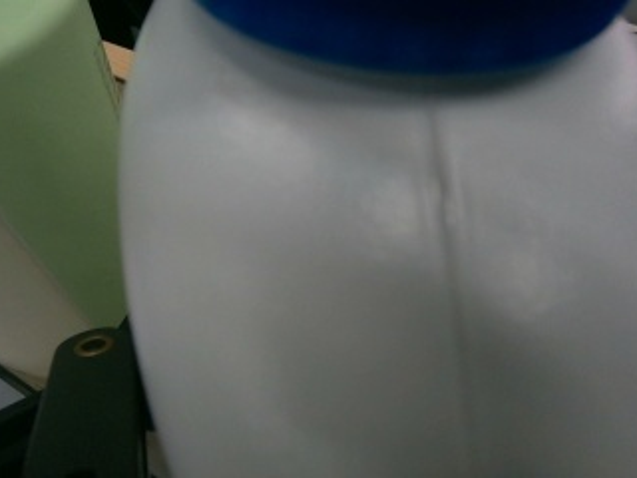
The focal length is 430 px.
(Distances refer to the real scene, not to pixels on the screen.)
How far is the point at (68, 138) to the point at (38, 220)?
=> roughly 0.020 meters
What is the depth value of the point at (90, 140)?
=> roughly 0.098 meters
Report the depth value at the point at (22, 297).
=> roughly 0.110 meters
